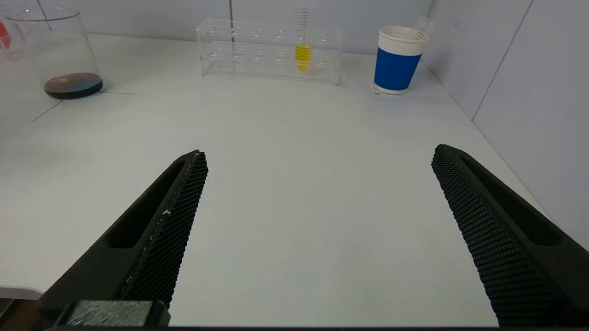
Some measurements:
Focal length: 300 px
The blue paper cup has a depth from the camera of forty-five centimetres.
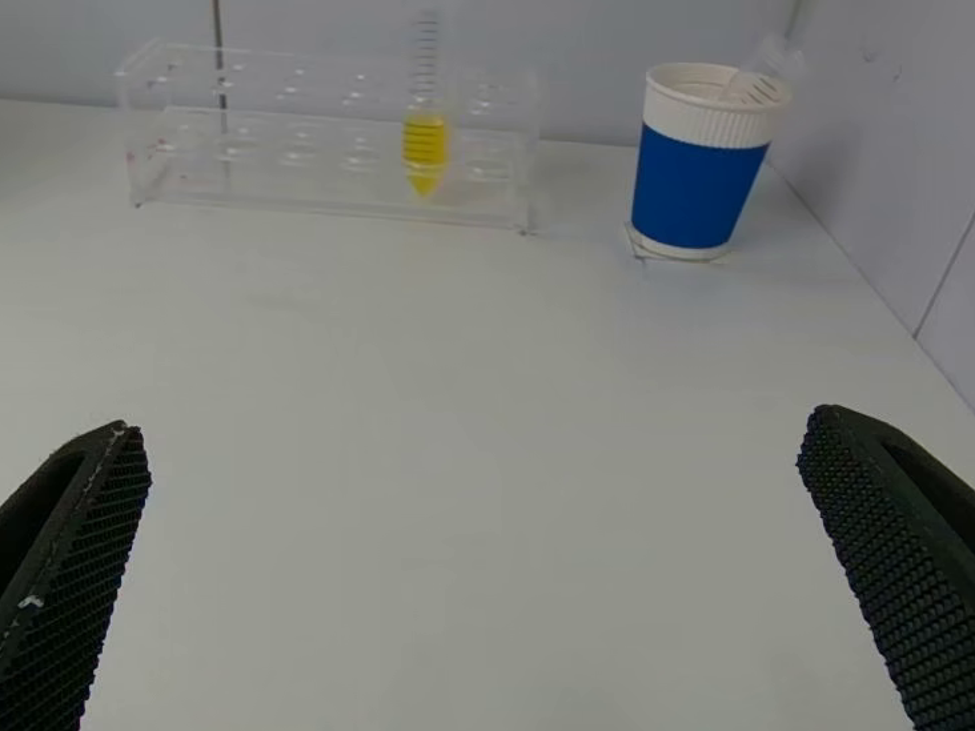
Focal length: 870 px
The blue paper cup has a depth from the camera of forty-five centimetres.
